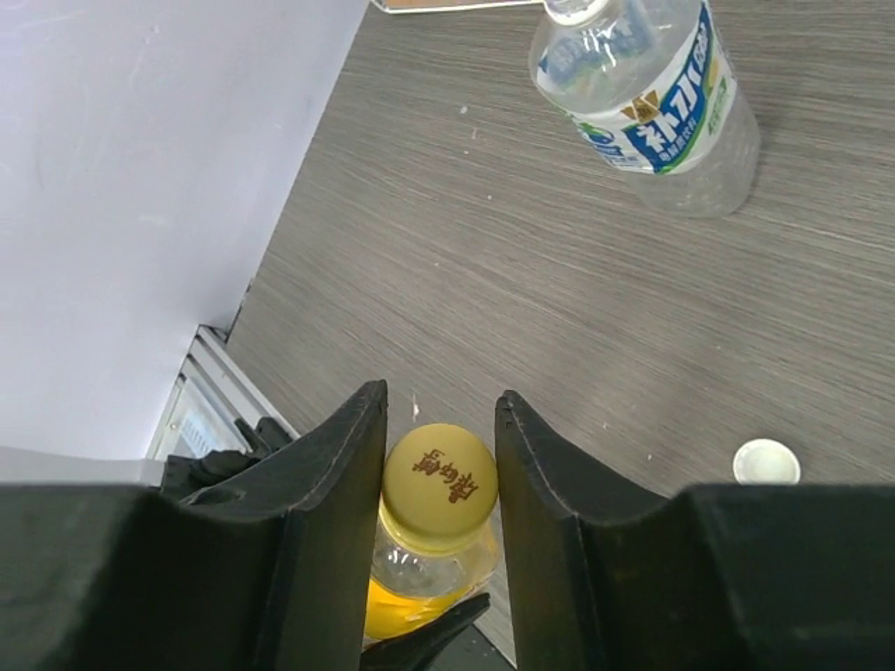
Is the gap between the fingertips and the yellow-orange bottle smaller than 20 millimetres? No.
